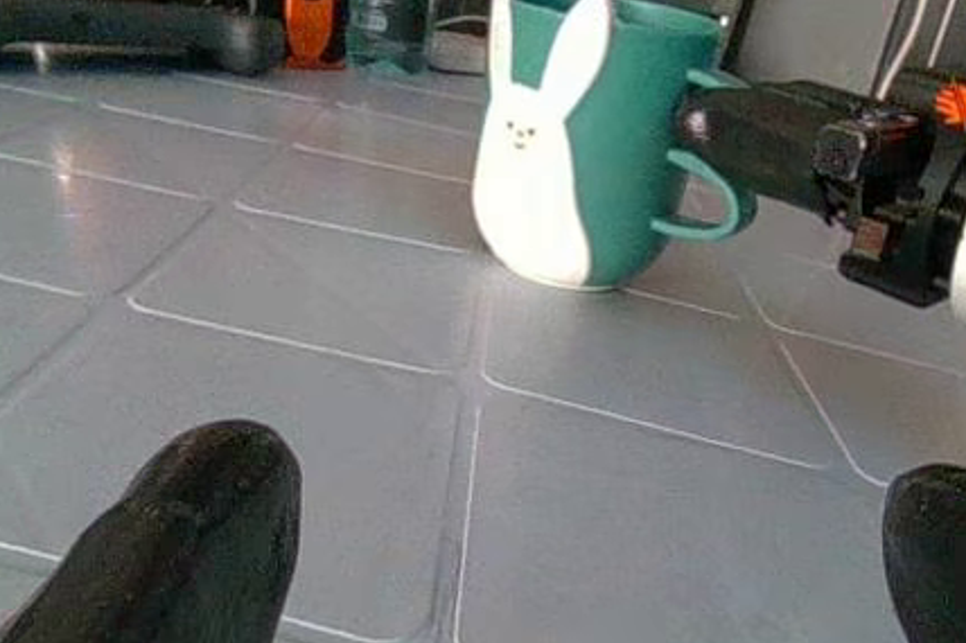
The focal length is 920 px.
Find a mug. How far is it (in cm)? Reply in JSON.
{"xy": [578, 181], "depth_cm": 30.5}
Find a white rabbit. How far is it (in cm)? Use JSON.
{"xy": [524, 186], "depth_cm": 31.6}
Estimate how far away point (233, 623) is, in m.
0.080
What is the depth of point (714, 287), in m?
0.374
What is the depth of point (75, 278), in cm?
27.4
